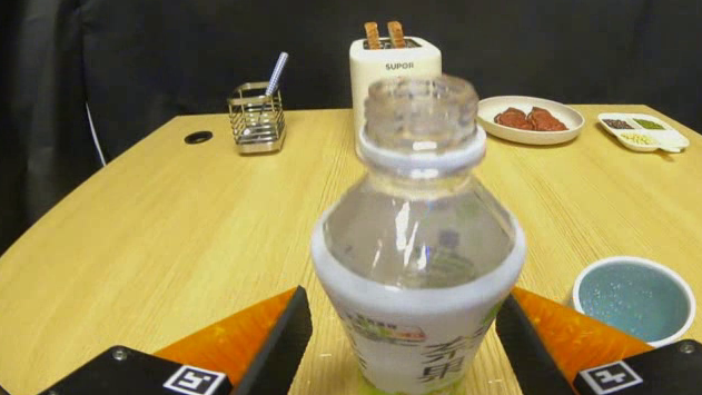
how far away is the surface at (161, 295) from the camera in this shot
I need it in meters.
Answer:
approx. 0.267 m
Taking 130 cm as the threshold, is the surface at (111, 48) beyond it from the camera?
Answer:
no
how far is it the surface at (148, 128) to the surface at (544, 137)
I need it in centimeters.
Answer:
approx. 84.0 cm
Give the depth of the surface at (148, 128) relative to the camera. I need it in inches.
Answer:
approx. 30.7 in
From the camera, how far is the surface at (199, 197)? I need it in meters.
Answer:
approx. 0.396 m
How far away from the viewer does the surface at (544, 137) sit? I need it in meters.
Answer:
approx. 0.441 m
